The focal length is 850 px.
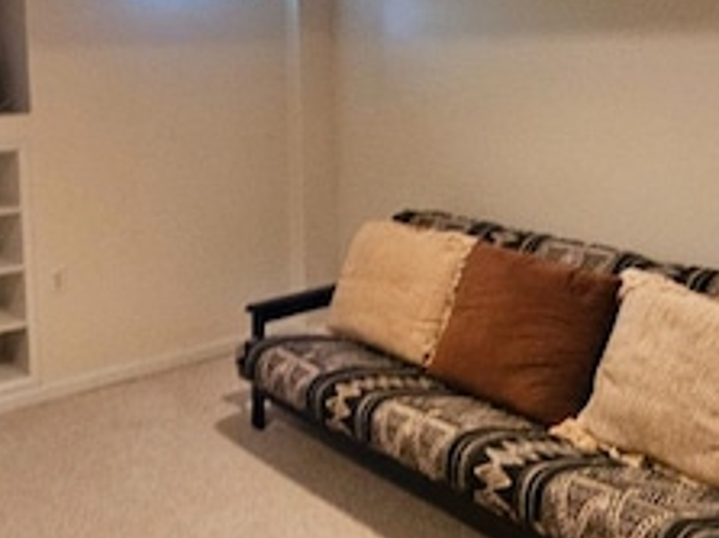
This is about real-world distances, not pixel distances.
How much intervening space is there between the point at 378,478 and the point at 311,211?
5.73 feet

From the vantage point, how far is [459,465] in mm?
2679

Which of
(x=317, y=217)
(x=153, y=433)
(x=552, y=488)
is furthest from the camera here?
(x=317, y=217)

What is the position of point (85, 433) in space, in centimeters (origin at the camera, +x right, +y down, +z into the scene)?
(-117, 68, 355)

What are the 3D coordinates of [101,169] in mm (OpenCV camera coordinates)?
(-1216, -465, 3812)

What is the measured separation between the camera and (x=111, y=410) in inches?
148

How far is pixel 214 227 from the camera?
4.29 metres

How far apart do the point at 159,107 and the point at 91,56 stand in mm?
424

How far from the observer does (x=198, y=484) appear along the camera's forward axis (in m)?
3.20

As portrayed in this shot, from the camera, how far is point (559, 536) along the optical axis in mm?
2443

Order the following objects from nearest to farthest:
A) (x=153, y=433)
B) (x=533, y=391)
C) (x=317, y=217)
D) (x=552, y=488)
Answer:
(x=552, y=488)
(x=533, y=391)
(x=153, y=433)
(x=317, y=217)

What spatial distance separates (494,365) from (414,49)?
1700 mm

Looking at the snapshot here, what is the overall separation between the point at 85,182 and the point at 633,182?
7.59 feet

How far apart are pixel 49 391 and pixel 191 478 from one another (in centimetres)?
102

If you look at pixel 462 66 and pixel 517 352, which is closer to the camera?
pixel 517 352

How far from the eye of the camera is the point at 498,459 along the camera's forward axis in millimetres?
2637

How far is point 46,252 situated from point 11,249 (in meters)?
0.20

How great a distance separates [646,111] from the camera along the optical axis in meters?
3.25

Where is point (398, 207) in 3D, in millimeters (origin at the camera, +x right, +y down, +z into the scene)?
(169, -321, 4329)

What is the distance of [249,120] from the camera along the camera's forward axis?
14.1ft

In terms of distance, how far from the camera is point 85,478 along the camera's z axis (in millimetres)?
3202

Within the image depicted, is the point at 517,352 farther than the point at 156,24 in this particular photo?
No

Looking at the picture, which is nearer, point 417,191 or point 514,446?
point 514,446
